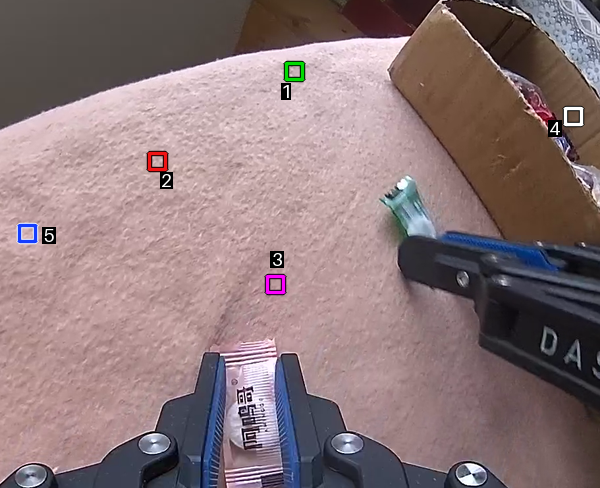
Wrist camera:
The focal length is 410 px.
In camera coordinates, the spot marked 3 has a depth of 5.7 inches.
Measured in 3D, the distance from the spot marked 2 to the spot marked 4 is 12.6 inches.
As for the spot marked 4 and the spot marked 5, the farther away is the spot marked 4.
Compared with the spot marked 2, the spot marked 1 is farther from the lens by 2.0 inches.
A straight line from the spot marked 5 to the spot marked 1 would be 5.9 inches long.
